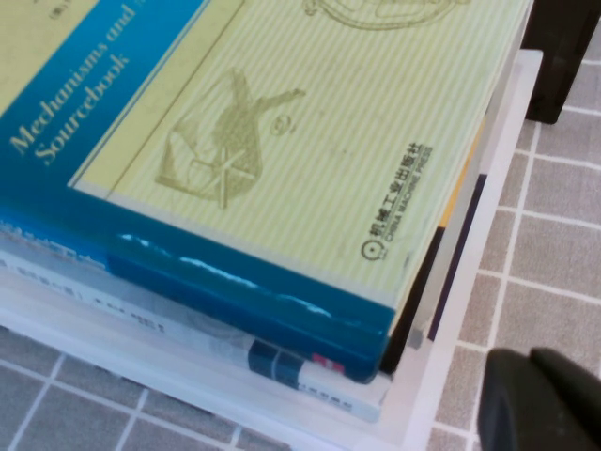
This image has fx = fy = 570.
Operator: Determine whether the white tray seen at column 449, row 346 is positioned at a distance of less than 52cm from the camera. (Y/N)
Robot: Y
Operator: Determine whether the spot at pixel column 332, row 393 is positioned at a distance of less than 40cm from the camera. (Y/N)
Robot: Y
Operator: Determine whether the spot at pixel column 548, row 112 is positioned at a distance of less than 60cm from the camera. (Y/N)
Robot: Y
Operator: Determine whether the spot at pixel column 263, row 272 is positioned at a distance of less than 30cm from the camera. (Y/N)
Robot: Y
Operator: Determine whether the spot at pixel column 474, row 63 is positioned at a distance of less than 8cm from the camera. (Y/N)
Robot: N
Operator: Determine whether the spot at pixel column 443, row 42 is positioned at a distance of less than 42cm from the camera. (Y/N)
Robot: Y
